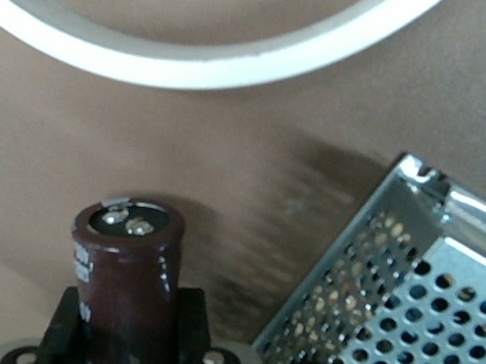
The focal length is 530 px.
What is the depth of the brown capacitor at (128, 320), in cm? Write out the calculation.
Physical size: about 2.3 cm
Edge pixels: (84, 320), (175, 320)
Apparent size = 175 - 84 = 91 px
Depth = focal length * physical size / apparent size = 530 * 2.3 / 91 = 13.4 cm
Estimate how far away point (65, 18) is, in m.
0.140
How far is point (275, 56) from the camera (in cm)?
12.4
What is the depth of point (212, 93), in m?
0.151
